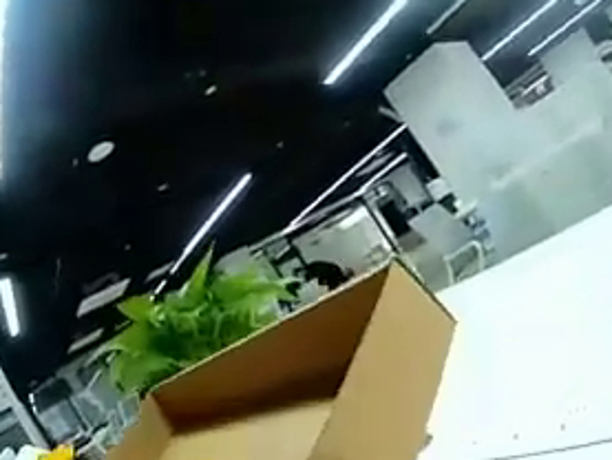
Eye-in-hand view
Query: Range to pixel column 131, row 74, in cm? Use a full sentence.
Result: Seen from the camera, pixel column 131, row 74 lies at a depth of 272 centimeters.
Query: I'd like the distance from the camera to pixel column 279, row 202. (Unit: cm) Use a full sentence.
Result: Pixel column 279, row 202 has a depth from the camera of 551 centimeters.
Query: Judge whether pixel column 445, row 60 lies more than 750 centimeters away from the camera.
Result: no
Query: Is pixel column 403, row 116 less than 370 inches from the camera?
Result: yes
